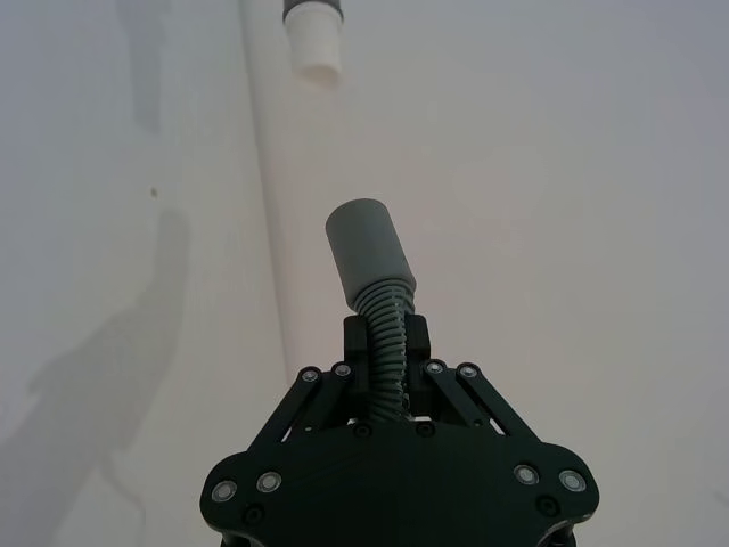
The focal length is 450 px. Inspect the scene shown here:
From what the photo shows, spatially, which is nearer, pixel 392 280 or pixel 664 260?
pixel 392 280

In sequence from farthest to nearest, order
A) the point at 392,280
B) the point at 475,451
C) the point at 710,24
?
the point at 710,24 > the point at 392,280 > the point at 475,451

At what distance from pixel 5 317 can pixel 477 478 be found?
19.0cm

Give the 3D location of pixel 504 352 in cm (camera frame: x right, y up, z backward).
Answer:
(12.3, -7.2, -40.2)

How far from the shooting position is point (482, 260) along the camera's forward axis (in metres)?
0.413

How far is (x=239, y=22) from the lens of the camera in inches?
14.35

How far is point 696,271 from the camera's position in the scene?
1.432ft

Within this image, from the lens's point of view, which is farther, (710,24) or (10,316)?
(710,24)

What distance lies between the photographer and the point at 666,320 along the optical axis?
42.0cm

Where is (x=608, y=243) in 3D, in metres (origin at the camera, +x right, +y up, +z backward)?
(0.237, 0.029, -0.435)

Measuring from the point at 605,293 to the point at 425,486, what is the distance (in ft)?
1.288

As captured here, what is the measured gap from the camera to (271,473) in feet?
0.338

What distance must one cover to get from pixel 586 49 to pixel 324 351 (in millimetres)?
410

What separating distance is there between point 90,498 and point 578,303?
1.298 ft

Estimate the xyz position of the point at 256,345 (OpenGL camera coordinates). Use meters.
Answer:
(-0.078, -0.051, -0.316)

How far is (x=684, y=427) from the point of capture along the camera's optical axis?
1.304ft

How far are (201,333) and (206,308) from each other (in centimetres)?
1.6

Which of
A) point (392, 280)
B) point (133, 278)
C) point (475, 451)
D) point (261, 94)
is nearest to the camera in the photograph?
point (475, 451)

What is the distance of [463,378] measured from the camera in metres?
0.145

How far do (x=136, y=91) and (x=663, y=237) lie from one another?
1.553 feet

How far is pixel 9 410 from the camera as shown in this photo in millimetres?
173

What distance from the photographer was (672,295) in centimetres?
42.9

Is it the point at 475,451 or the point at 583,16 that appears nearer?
the point at 475,451
